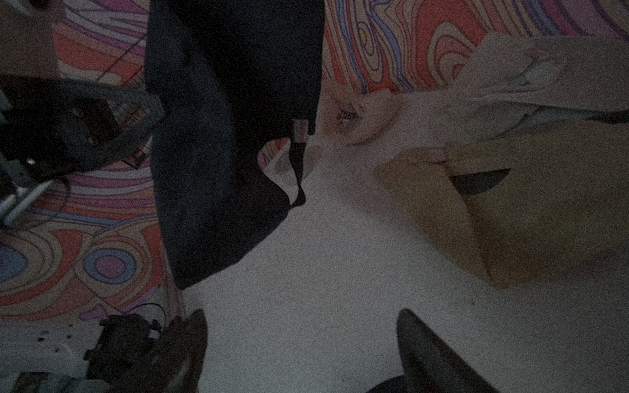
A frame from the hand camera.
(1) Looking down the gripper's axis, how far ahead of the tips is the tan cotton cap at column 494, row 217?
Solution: It's 0.147m.
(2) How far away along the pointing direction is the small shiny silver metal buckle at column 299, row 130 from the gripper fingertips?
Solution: Approximately 0.130m.
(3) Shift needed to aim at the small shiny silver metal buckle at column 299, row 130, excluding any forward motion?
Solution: I'd say 0.006m to the left and 0.050m up.
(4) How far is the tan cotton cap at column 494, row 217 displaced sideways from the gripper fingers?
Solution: Looks like 0.208m to the right.
